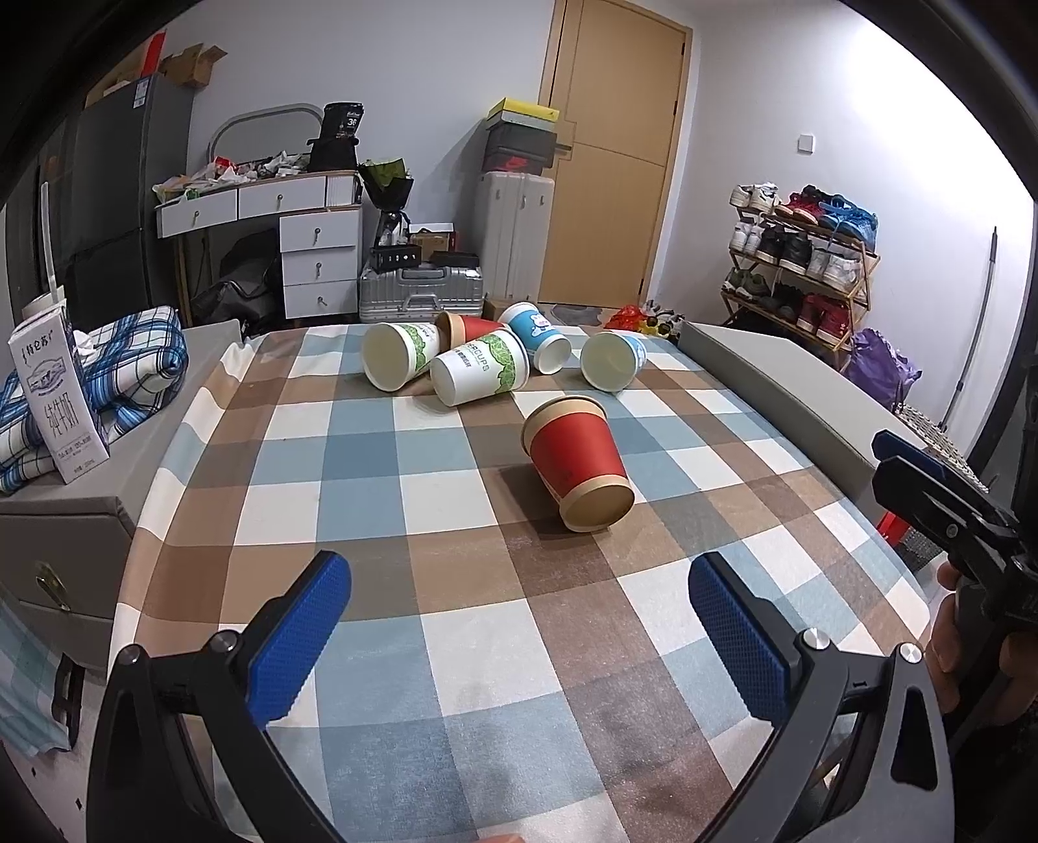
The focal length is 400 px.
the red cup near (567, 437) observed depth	11.0 in
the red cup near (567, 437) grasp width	2.3 in
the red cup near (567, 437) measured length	4.0 in
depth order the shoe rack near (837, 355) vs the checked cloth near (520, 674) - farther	the shoe rack
